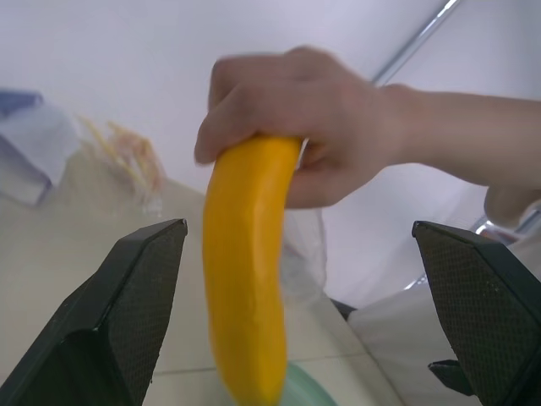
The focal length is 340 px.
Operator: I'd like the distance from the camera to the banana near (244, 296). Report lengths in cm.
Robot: 11.3
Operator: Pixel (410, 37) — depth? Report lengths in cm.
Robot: 74.0
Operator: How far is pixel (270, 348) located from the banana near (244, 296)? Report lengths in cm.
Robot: 2.2
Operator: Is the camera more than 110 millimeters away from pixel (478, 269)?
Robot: No
